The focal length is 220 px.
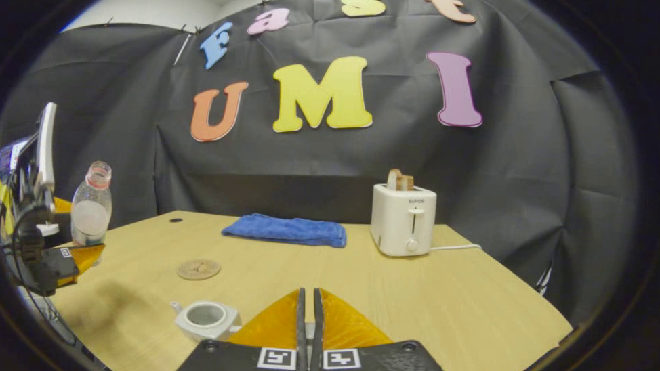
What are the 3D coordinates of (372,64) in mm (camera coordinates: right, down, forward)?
(155, -479, 633)

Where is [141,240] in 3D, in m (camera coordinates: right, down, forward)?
(-0.557, 0.178, 0.438)

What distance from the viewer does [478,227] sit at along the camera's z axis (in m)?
0.58

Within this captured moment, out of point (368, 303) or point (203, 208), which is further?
point (203, 208)

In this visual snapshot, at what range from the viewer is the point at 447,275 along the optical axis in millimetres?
345

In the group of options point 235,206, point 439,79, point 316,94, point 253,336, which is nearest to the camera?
point 253,336

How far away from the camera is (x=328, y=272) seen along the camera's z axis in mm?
392

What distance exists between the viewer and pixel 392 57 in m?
0.60

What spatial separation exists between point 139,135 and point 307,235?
1.06 metres

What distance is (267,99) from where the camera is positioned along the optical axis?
764 mm

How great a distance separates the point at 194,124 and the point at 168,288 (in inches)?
34.64

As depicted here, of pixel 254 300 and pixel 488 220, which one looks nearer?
pixel 254 300

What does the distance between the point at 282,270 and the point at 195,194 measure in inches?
28.10

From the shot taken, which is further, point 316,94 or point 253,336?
point 316,94

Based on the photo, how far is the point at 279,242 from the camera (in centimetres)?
55.2

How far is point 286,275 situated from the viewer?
37.2cm

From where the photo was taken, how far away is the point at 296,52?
717 mm

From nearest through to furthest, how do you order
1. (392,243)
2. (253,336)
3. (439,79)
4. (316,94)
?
(253,336)
(392,243)
(439,79)
(316,94)

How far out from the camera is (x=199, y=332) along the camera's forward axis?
126mm

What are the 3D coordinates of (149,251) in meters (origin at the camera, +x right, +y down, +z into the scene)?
(-0.460, 0.186, 0.381)

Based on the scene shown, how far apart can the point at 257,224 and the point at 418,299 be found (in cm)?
51.8

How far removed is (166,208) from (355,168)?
99.3 centimetres
